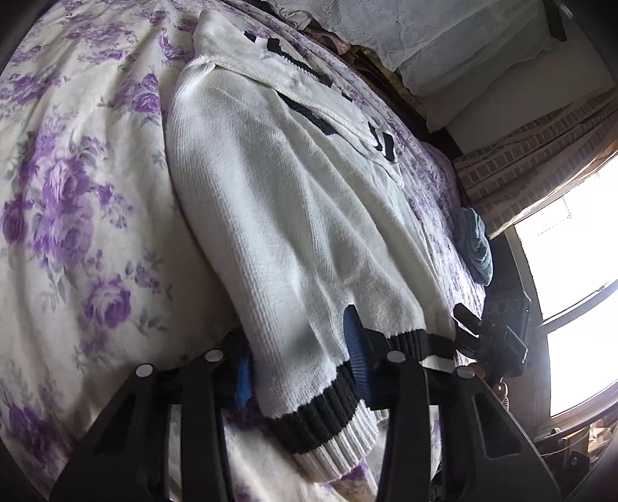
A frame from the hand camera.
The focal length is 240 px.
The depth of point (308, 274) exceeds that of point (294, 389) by two inches.
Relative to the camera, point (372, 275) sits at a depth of six inches.
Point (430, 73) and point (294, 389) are thirty-eight inches apart.
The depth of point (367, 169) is eleven inches.
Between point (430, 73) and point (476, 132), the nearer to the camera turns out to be point (430, 73).
